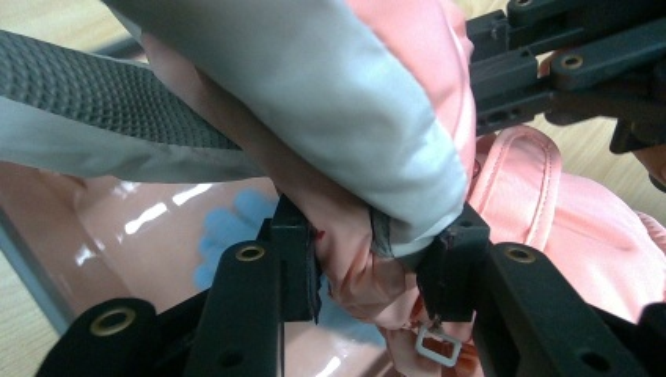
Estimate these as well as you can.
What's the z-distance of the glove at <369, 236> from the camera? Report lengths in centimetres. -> I'd estimate 8.5 centimetres.
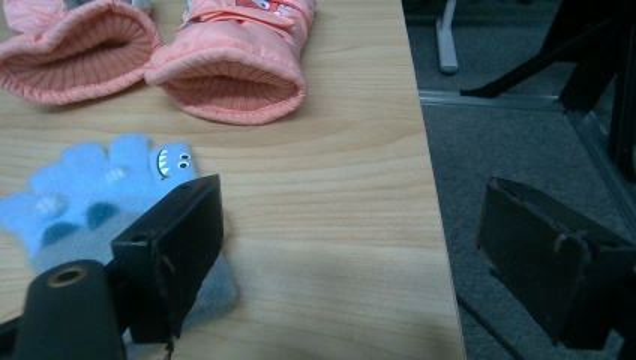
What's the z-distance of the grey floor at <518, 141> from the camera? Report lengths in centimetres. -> I'd estimate 106.5 centimetres.
